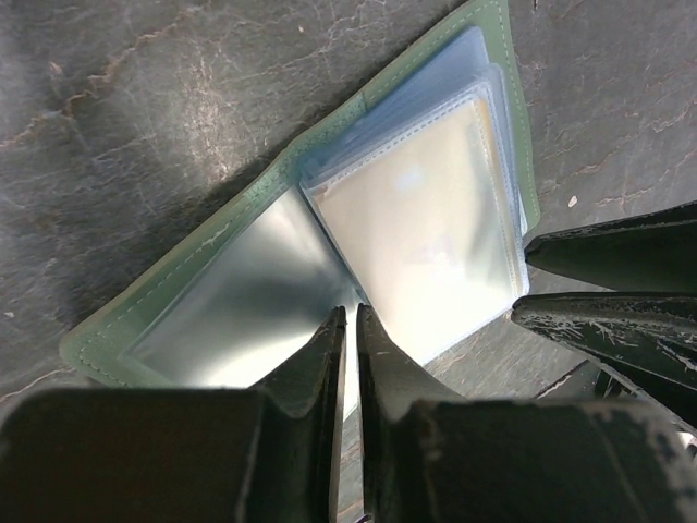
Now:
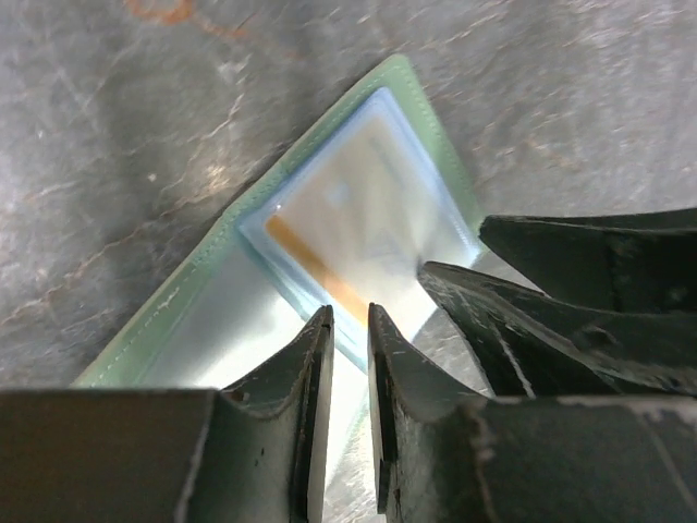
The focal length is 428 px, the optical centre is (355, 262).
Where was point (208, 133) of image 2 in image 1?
out of view
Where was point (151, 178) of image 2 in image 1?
out of view
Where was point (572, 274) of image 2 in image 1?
moved
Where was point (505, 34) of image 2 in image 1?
out of view
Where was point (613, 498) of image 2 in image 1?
on the gripper
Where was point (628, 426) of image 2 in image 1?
on the gripper
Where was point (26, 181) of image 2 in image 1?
out of view
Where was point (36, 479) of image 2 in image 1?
on the gripper
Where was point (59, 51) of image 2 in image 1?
out of view
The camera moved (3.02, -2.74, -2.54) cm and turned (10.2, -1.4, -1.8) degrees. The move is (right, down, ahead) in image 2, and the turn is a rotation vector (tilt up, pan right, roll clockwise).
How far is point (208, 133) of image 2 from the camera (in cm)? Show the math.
In image 1: out of view, so can't triangulate
Depth ≈ 12.9 cm
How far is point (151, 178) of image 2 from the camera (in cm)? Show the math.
In image 1: out of view, so can't triangulate
Depth ≈ 12.4 cm
